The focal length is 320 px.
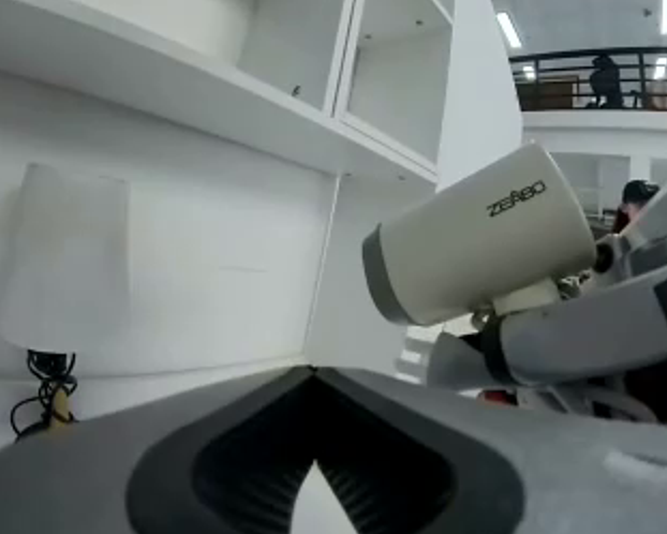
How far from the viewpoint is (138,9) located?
1.088ft

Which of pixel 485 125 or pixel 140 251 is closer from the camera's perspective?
pixel 140 251

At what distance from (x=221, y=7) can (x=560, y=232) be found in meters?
0.58

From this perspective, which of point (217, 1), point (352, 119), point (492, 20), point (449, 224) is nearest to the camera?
point (449, 224)

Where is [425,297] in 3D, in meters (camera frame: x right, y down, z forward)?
(0.048, 0.016, 0.170)

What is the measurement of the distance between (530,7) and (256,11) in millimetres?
6103

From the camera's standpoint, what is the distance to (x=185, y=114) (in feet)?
1.27

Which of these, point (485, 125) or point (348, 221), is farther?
point (485, 125)

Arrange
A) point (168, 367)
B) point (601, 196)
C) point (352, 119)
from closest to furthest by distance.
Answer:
point (352, 119) → point (168, 367) → point (601, 196)

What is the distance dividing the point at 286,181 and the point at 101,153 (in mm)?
346

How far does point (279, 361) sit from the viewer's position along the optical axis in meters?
0.72

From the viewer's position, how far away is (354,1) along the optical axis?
12.96 inches

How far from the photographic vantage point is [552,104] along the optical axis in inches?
130.68

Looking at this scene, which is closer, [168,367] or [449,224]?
[449,224]

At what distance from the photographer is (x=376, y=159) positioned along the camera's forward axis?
468 millimetres

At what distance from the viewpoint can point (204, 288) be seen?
0.55m

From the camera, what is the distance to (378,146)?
41.8 centimetres

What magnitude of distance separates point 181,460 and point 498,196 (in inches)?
6.05

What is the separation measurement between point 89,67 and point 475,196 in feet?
1.20

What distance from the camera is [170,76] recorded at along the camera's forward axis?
247 millimetres

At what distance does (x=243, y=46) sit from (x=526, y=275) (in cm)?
56.1

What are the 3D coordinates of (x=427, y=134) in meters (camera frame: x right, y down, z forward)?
(0.179, -0.241, 0.556)

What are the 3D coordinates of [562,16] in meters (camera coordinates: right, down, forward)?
(3.890, -3.879, 3.725)
